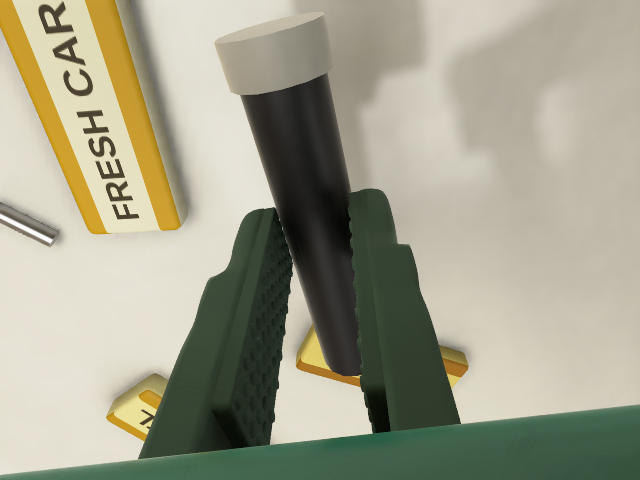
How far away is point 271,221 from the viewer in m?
0.121

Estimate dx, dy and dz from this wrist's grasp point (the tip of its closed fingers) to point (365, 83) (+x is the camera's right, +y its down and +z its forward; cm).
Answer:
(1.9, -5.6, 3.6)

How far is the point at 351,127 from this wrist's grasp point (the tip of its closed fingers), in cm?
6.3

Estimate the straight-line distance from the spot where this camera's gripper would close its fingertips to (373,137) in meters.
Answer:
0.065

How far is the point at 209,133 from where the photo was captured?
0.196 m

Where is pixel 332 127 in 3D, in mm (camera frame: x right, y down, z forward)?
(3, -30, 114)

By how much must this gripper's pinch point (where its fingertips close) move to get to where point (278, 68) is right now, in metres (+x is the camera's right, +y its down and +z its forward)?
(-0.010, -0.028, -0.048)

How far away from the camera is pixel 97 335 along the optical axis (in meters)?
0.267

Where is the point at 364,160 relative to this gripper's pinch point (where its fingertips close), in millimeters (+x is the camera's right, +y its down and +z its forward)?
(21, -26, 55)

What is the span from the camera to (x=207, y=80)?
7.20 inches

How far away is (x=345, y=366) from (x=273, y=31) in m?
0.115

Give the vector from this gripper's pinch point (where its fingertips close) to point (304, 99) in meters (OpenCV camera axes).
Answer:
(-0.004, -0.023, -0.041)

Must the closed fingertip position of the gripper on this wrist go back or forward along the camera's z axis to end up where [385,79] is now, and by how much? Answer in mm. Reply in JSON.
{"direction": "forward", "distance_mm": 35}

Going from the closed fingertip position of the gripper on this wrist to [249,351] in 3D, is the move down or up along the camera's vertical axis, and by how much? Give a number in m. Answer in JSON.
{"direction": "down", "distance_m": 0.033}

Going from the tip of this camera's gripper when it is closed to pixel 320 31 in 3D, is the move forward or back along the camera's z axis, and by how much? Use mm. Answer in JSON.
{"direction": "back", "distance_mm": 45}

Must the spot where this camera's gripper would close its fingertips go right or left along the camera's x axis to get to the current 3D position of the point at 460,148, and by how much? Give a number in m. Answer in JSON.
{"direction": "right", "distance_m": 0.065}

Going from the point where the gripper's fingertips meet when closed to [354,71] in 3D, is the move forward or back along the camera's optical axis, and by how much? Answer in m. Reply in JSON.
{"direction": "forward", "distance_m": 0.034}

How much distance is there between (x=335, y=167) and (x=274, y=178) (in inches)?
0.68

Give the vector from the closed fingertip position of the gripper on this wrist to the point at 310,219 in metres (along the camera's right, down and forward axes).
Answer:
(-0.003, 0.005, -0.023)

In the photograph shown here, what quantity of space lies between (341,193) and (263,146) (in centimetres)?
2.6
